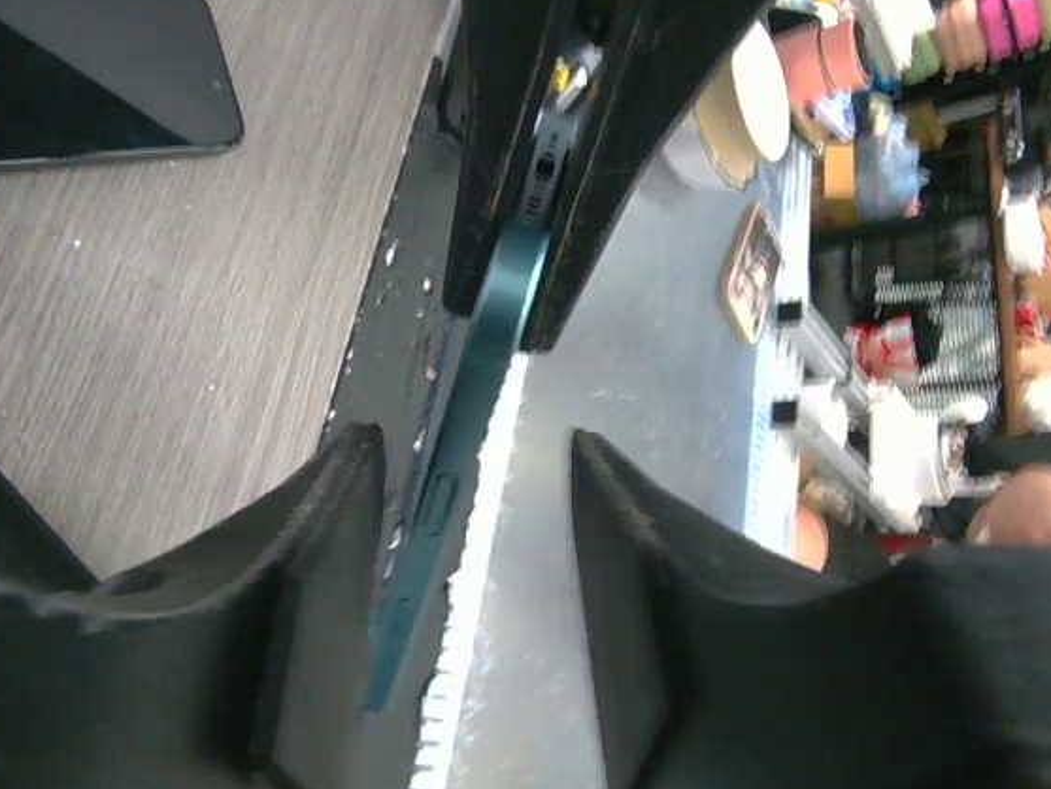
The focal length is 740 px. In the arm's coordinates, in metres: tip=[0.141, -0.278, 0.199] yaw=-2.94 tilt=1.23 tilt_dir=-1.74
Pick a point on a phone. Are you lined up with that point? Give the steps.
Phone: at (17, 67)
Where the gripper would land if lowered vertically: (119, 463)
Offset right in the picture ~ -0.051 m
Offset up in the picture ~ 0.136 m
Picture right, in the arm's axes = (cos(yaw), sin(yaw)) = (cos(-2.94), sin(-2.94)) = (-0.980, -0.200)
Picture up, in the arm's axes = (-sin(yaw), cos(yaw)) = (0.200, -0.980)
Move = offset right * picture right + offset up * picture up = -0.051 * (-0.980, -0.200) + 0.136 * (0.200, -0.980) = (0.077, -0.123) m
New position = tip + move = (0.141, -0.278) + (0.077, -0.123) = (0.218, -0.401) m
Length of the move = sqrt(0.077**2 + (-0.123)**2) = 0.145 m
Lined up (within 0.02 m)? 0.145 >= 0.02, so no
